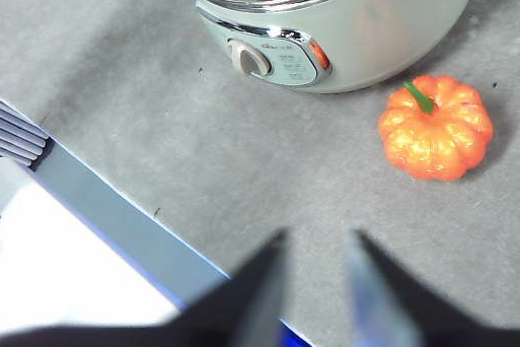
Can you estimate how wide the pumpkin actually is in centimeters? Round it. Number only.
8
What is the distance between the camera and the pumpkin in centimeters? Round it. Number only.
33
